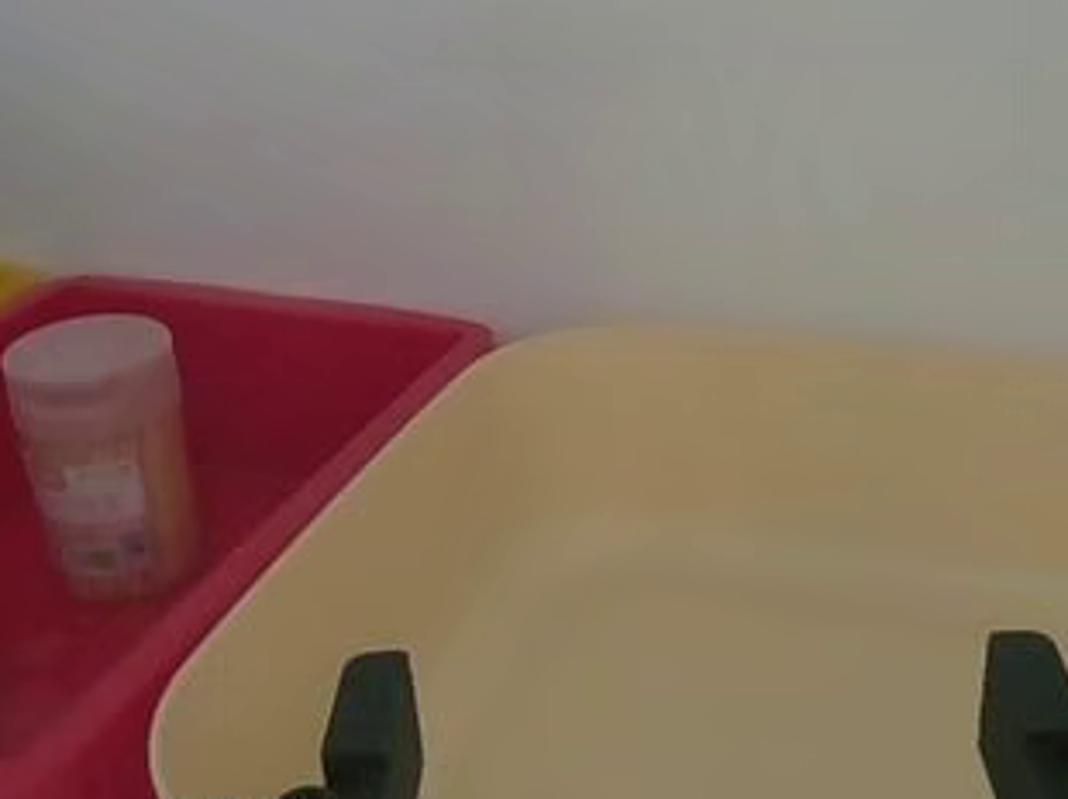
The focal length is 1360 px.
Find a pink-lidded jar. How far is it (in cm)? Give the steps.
Pixel: (94, 384)
Endpoints: (79, 317), (138, 594)
Apparent size = sqrt((138 - 79)^2 + (594 - 317)^2) = 283 px
Physical size ≈ 8.8 cm
Distance = focal length * physical size / apparent size = 1360 * 8.8 / 283 = 42.3 cm
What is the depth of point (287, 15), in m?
0.445
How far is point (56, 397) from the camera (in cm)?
39.0
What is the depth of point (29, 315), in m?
0.475
